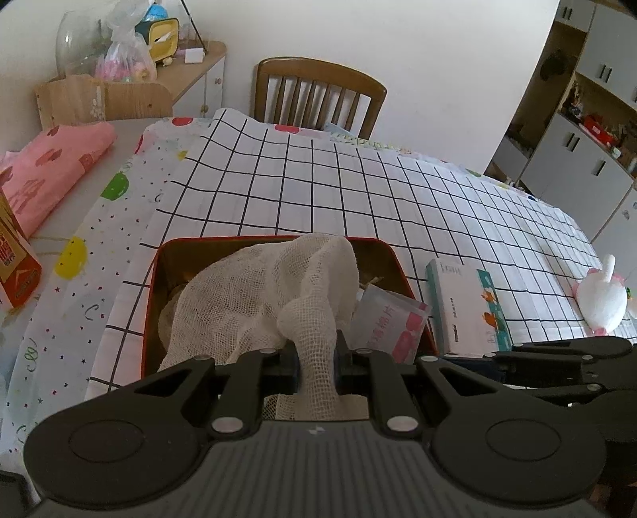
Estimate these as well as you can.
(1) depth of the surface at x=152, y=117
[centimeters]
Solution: 44.9 cm
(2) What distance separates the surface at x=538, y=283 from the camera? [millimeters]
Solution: 359 mm
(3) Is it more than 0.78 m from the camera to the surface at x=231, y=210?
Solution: nope
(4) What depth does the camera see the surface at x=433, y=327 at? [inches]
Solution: 10.6 in
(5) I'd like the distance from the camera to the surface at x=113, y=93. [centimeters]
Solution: 39.0 cm
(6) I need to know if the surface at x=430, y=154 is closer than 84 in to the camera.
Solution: yep
